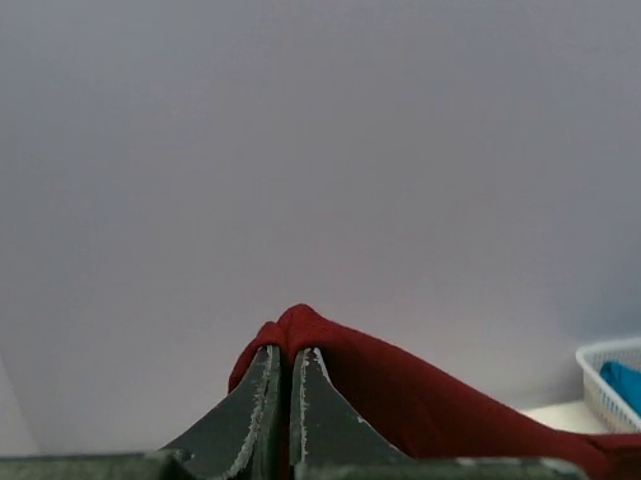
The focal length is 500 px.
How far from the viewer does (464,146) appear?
2.258ft

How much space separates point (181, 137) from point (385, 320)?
0.414 metres

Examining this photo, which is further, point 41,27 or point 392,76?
point 392,76

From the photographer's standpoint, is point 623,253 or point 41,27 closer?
point 41,27

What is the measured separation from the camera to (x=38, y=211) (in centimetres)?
61.8

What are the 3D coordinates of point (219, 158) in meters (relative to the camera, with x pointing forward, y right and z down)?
(0.633, -0.128, -0.103)

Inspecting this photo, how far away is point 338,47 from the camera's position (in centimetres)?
60.5

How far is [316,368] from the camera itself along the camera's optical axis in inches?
4.60

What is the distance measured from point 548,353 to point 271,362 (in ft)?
2.973

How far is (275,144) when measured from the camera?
2.092 ft

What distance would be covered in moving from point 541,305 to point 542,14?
45.8 cm

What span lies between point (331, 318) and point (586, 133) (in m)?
0.461

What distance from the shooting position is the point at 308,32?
59.2 centimetres

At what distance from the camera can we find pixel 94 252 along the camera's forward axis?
652mm

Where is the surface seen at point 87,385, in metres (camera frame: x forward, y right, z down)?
(0.739, -0.355, 0.221)

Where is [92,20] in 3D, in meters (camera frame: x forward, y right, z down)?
(0.546, -0.248, -0.238)

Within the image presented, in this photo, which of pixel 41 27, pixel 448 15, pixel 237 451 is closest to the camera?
pixel 237 451

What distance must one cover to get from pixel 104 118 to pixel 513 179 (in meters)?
0.554

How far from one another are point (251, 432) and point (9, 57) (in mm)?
616

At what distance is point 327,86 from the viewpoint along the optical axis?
62.2 cm

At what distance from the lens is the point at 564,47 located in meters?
0.657

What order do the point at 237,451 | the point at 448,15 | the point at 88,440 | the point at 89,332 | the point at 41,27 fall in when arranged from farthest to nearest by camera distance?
the point at 88,440 → the point at 89,332 → the point at 448,15 → the point at 41,27 → the point at 237,451

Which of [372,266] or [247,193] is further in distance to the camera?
[372,266]
